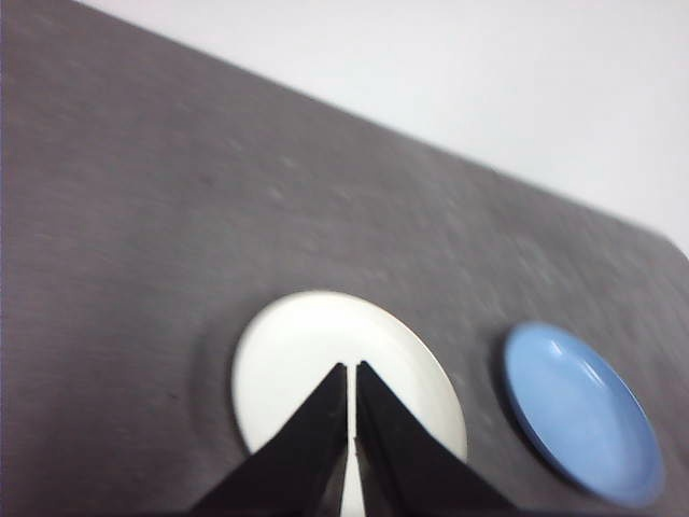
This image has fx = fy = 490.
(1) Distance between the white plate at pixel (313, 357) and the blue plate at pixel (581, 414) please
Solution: 31.7 cm
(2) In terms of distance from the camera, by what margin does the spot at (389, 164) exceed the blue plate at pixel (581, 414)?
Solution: 18.5 cm
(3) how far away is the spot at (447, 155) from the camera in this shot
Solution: 84.1 cm
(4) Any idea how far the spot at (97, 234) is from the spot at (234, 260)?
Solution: 11.3 cm
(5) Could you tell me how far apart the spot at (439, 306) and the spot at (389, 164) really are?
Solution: 25.9 cm
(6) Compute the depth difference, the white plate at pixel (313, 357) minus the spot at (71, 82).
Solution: -8.6 cm
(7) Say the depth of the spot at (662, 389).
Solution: 66.5 cm
